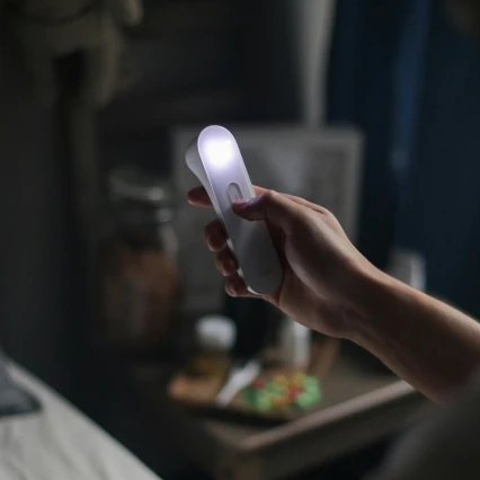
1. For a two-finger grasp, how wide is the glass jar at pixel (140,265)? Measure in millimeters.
Maybe 107 millimeters.
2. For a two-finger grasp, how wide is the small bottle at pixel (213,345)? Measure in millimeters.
Maybe 52 millimeters.
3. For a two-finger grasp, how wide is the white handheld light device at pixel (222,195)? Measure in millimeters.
Maybe 42 millimeters.
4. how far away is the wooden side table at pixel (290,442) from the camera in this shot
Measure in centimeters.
It's about 199.3 centimeters away.
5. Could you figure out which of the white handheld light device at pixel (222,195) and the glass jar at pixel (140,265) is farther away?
The glass jar, by depth.
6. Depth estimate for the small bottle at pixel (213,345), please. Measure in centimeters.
The camera is 206.6 centimeters from the small bottle at pixel (213,345).
